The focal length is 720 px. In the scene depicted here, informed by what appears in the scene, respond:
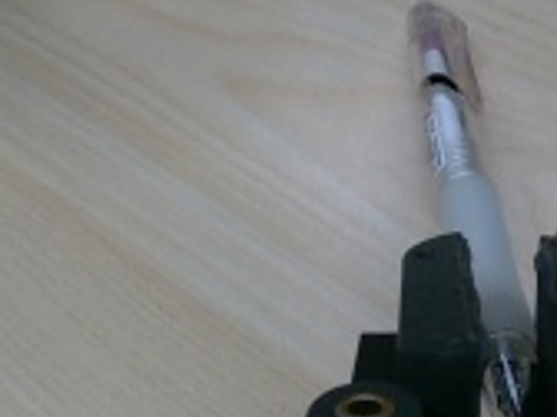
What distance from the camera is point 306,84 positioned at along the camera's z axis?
0.204 m

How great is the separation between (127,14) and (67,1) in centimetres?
2.3

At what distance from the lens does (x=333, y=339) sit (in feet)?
0.509

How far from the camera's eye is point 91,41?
0.236m

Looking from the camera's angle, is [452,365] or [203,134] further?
[203,134]

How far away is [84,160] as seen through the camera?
0.672 feet

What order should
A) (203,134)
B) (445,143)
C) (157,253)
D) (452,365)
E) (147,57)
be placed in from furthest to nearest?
(147,57) → (203,134) → (157,253) → (445,143) → (452,365)

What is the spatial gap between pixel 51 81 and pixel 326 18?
8.1cm

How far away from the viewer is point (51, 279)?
0.183m

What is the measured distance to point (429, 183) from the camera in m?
0.174

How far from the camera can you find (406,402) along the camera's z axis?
6.9cm

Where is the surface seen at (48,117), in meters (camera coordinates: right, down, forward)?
(-0.061, -0.025, 0.218)

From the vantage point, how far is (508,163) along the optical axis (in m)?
0.172

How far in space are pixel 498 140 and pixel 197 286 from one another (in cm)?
8.2

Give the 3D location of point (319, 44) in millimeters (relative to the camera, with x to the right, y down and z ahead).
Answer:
(13, -47, 213)

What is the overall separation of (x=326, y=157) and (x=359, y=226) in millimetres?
24

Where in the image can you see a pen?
(459, 163)

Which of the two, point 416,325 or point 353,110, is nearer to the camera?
point 416,325
